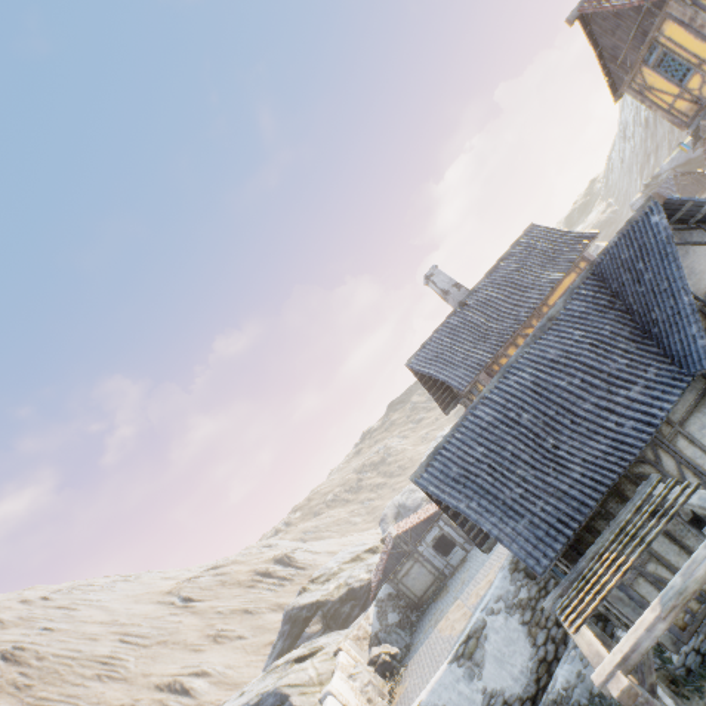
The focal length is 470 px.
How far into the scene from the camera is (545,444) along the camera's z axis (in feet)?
33.7

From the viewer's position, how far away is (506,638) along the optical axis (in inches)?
428

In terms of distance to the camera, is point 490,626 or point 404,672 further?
point 404,672

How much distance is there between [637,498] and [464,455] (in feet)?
12.9

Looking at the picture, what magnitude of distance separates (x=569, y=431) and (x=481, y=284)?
14.6 meters

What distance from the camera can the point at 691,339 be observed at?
30.4 ft

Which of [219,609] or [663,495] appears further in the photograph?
[219,609]

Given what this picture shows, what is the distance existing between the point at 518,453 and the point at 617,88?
17.8 metres

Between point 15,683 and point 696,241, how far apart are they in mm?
81257

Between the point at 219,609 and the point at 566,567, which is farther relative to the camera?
the point at 219,609

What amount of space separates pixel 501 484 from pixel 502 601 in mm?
3611

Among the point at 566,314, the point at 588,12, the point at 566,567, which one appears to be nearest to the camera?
the point at 566,567

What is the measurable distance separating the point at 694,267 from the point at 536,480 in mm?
6071

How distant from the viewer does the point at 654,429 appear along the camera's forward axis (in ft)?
29.6

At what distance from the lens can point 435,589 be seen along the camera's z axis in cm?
2937

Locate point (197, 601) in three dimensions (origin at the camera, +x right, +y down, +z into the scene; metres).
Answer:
(-23.06, 37.59, 69.57)

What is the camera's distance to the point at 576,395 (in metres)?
10.7

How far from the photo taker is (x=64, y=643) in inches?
2520

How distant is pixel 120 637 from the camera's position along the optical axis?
63303mm

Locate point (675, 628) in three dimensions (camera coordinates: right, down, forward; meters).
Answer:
(6.27, 5.34, 8.28)

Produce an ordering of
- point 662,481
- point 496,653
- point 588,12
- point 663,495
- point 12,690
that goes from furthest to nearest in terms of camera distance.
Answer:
point 12,690, point 588,12, point 496,653, point 662,481, point 663,495

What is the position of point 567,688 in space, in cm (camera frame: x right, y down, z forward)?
(489, 764, 974)

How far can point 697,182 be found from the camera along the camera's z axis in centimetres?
3957
